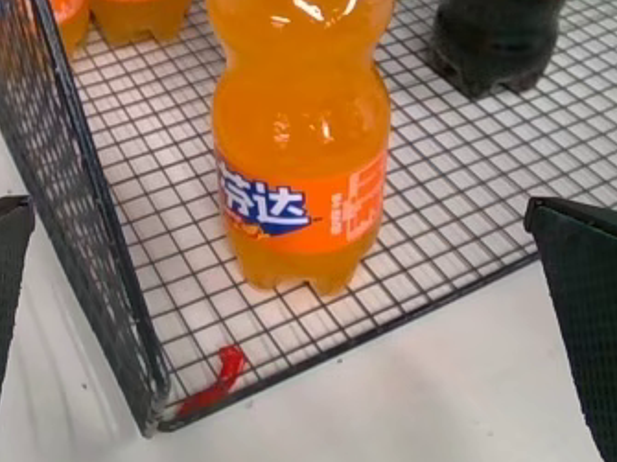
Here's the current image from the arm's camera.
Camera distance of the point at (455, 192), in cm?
In this image, the depth of the point at (455, 192) is roughly 35.7 cm.
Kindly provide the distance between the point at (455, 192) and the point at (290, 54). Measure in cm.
The point at (455, 192) and the point at (290, 54) sit about 15.9 cm from each other.
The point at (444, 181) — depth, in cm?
From the lens, the point at (444, 181) is about 36.2 cm away.
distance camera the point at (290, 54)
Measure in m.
The point at (290, 54) has a depth from the camera of 0.221 m.
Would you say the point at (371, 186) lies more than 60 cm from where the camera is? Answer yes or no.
No.
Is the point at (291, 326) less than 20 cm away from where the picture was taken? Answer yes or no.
No.
